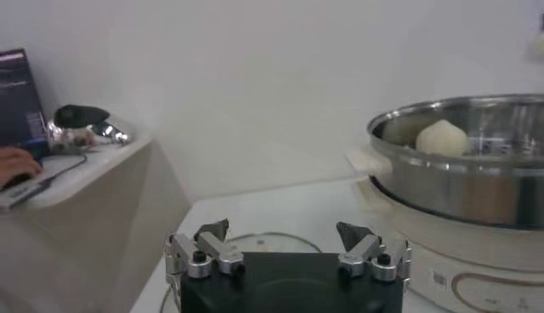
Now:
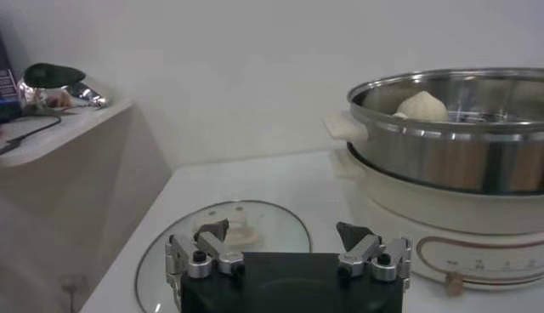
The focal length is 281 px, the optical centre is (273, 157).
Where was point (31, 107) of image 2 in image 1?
[58, 146]
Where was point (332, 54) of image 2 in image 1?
[346, 84]
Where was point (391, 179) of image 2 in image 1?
[419, 214]
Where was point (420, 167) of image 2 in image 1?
[450, 202]
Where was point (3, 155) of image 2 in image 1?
[35, 196]
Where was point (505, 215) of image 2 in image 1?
out of view
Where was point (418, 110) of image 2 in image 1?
[437, 139]
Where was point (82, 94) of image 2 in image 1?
[105, 132]
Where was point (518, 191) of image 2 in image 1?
out of view
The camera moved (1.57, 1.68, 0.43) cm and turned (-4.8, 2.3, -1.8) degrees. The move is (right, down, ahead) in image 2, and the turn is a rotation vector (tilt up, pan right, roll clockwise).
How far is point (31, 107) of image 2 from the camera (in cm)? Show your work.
Same point in image 1: (58, 146)
Lens distortion: small
With the camera's turn undone = (58, 146) rotated by (4.8, -2.3, 1.8) degrees = (39, 114)
Disparity in x = 39 − 31 = 8 px, too small to triangulate
Estimated depth ≈ 63.3 cm
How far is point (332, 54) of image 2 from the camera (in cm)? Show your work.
Same point in image 1: (346, 84)
Lens distortion: small
With the camera's turn undone = (346, 84) rotated by (4.8, -2.3, 1.8) degrees = (338, 61)
Disparity in y = 61 − 54 = 7 px, too small to triangulate
Estimated depth ≈ 66.8 cm
